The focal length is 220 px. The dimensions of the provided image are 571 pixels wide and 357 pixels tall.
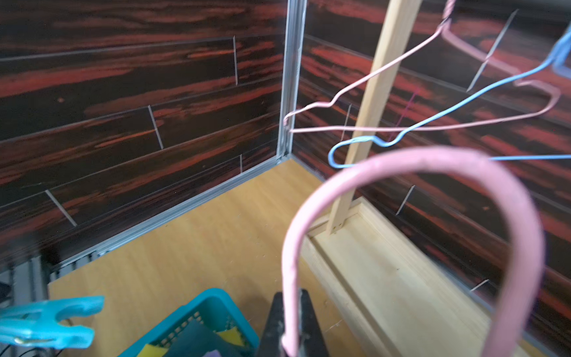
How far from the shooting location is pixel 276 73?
69.5 centimetres

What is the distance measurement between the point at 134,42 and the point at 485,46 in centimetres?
62.8

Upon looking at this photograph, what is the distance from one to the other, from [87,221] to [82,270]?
109mm

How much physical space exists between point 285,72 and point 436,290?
0.680 meters

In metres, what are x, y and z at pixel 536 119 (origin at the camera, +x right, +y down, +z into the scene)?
(0.406, -0.088, 0.356)

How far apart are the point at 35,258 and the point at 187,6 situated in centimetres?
61.9

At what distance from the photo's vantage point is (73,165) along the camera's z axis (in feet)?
1.508

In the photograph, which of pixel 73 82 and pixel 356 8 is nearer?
pixel 73 82

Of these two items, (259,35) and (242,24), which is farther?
(259,35)

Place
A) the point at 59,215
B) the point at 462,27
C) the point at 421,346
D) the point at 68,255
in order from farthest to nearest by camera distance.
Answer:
the point at 68,255 → the point at 59,215 → the point at 421,346 → the point at 462,27

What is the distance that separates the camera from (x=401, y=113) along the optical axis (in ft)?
1.671

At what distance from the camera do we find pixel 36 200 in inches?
17.62

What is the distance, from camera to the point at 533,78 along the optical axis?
1.124 ft

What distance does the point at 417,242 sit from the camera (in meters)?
0.612

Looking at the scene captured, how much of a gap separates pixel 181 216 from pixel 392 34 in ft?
1.993

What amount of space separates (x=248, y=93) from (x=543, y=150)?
0.643 metres

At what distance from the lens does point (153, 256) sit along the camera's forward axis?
527mm

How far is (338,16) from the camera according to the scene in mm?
540

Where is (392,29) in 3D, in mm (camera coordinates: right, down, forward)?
(148, -191, 304)

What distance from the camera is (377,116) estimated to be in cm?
40.0

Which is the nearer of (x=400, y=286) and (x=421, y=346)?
(x=421, y=346)

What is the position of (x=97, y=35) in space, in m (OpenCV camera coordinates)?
(-0.331, -0.234, 0.384)

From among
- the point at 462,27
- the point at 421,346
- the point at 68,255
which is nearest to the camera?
the point at 462,27
